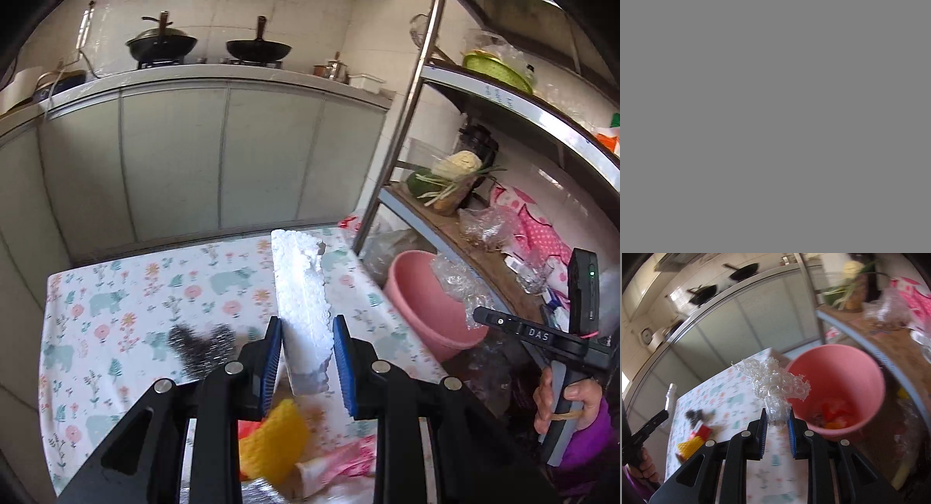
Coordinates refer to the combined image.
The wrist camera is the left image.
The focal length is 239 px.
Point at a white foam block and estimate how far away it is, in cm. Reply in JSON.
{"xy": [302, 299], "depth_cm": 13.4}
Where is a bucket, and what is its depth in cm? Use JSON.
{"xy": [418, 295], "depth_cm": 50.5}
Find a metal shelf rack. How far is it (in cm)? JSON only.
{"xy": [403, 127], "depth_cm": 53.7}
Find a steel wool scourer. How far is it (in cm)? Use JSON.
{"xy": [202, 345], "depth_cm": 20.4}
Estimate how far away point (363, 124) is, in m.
0.988
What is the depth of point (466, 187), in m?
0.527
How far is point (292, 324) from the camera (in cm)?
12.7
